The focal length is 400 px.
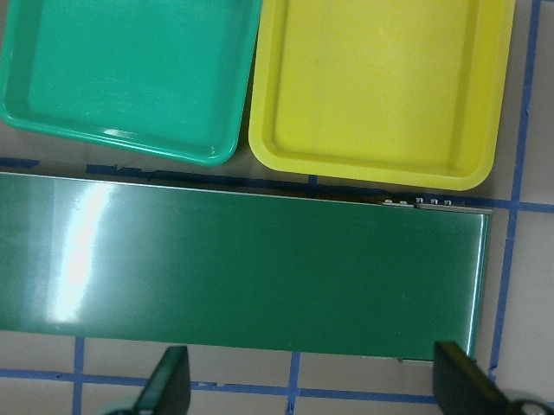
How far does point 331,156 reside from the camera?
445 millimetres

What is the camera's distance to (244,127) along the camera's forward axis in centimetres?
44.1

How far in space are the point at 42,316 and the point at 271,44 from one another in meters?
0.346

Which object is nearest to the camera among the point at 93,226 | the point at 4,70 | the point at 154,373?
the point at 154,373

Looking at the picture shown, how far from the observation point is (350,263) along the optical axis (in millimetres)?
388

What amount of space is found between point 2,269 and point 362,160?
0.374 meters

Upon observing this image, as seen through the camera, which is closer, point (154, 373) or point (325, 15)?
point (154, 373)

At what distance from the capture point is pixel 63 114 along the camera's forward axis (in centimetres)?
43.0

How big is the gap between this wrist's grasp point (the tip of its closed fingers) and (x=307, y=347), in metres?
0.245

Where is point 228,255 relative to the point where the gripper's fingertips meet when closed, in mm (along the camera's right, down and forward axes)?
(-59, -12, 223)

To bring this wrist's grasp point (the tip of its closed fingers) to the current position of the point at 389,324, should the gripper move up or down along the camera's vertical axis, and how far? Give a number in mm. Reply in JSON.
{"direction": "down", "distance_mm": 57}

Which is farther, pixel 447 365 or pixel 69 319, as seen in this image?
pixel 69 319

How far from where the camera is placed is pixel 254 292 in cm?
38.6

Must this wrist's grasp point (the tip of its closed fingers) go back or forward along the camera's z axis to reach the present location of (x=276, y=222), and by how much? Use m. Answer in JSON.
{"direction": "forward", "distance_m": 0.222}

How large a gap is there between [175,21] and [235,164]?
0.537ft

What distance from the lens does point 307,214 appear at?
0.383 meters

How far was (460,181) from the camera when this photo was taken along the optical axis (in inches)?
16.76

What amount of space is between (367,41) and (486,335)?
364 mm

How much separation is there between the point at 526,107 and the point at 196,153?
37.1 cm

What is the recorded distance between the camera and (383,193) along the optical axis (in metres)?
0.453

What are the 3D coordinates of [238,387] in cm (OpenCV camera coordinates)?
(-4.6, 20.7, 46.2)

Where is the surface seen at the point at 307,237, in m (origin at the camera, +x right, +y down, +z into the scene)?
(0.028, 0.029, 0.385)

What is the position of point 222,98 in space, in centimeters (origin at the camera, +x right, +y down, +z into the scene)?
(-6.0, -11.7, 43.1)

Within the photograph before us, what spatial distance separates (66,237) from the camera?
37.4 cm

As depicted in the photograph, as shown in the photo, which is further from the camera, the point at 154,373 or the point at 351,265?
the point at 351,265

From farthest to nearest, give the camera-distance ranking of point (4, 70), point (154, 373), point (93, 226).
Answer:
point (4, 70) → point (93, 226) → point (154, 373)

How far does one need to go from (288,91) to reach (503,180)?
0.264 meters
